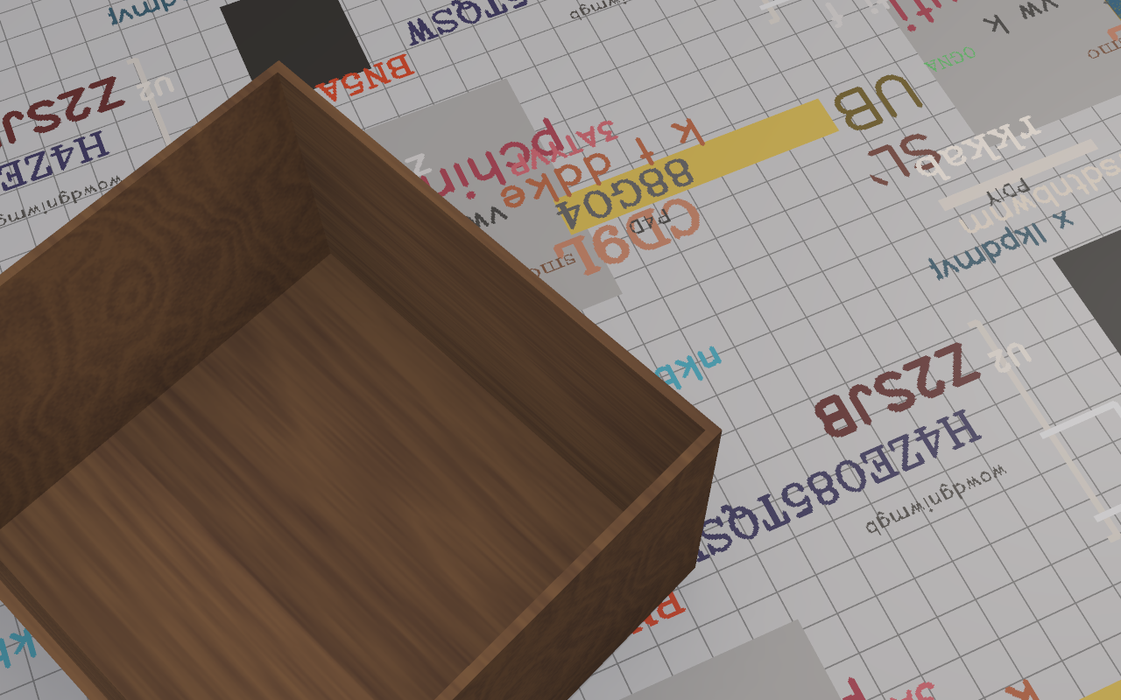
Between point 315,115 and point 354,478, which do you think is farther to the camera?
point 354,478

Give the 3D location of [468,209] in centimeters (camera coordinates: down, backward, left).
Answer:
(-3.9, -42.0, 2.6)

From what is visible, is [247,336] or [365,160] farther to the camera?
[247,336]

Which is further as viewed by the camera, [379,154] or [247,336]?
[247,336]

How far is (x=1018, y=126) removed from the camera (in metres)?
0.430

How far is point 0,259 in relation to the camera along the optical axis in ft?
1.360

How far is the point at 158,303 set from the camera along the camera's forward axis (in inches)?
14.29

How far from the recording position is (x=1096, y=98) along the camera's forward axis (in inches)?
17.09

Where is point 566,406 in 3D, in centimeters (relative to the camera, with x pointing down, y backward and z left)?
(1.3, -35.1, -0.1)

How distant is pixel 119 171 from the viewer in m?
0.427

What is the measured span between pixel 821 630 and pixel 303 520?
0.130 m

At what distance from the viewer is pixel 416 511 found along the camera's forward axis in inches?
14.76

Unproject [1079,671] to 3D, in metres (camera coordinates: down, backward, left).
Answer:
(0.077, -0.357, -0.124)

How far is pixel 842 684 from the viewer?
0.356 m

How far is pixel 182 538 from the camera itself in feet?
1.222

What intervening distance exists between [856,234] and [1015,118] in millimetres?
63

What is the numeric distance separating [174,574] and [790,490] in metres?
0.155

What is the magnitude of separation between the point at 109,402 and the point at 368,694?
98 mm

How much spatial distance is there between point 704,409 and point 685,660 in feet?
0.219

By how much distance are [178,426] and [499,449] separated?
0.274 feet

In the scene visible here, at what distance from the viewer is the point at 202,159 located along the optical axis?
1.114ft
